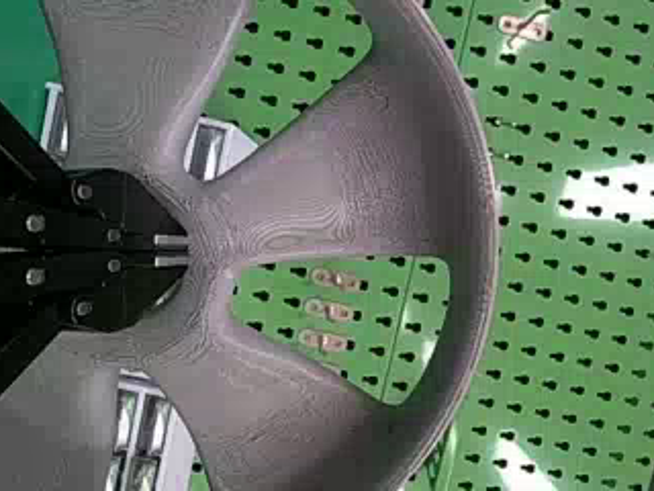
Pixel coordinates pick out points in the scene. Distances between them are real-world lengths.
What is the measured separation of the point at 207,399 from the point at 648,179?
0.767 meters

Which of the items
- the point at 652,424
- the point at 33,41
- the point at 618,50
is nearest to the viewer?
the point at 33,41

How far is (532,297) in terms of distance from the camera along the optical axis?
2.271ft

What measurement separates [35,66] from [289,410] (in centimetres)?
52.6

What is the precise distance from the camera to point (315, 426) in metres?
0.194

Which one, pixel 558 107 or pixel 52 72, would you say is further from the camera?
pixel 558 107

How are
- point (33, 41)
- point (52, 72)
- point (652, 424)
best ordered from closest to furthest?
point (33, 41) < point (52, 72) < point (652, 424)

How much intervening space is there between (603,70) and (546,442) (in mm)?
616

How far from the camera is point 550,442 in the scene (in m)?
0.709

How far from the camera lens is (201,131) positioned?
1.781ft

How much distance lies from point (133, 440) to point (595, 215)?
75.4 cm

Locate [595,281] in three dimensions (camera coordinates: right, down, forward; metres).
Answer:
(0.442, 0.059, 0.688)

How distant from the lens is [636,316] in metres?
0.689

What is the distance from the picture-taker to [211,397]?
0.200 meters

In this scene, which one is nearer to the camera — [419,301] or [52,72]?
[52,72]

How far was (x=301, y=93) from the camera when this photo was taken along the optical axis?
26.76 inches

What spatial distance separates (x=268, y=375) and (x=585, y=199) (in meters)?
0.666

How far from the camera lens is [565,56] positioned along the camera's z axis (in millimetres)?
663

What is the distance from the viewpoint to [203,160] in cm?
53.9

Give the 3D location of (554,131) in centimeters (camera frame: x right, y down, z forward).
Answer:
(36.2, -18.0, 67.1)

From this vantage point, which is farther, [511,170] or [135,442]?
[511,170]

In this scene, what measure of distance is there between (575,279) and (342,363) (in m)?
0.404

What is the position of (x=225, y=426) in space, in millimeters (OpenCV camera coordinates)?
(-45, 81, 201)
